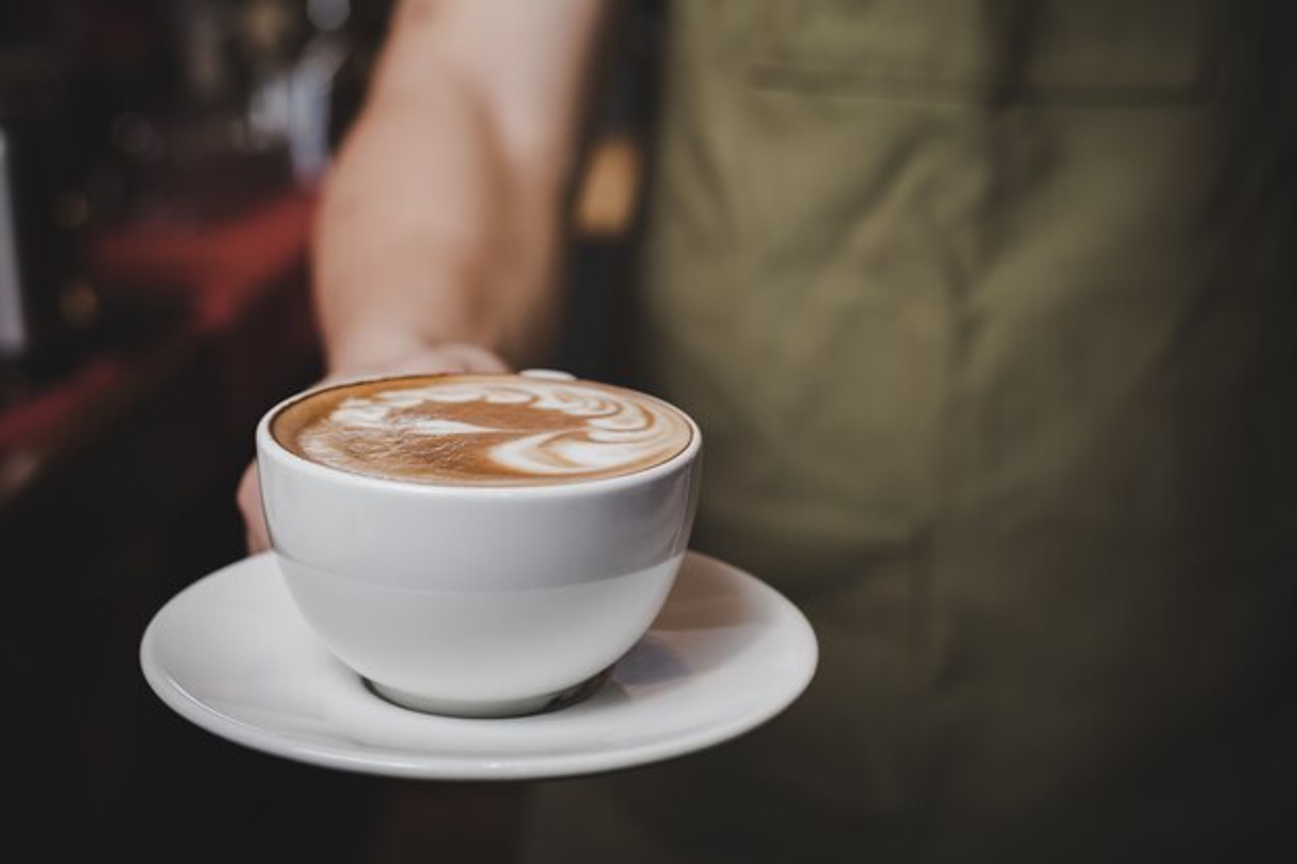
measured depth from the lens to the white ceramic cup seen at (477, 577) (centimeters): 48.9
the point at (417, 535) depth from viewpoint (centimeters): 48.5
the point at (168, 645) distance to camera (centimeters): 51.3
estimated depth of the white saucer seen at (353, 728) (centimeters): 49.0
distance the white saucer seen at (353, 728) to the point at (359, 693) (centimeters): 2.4
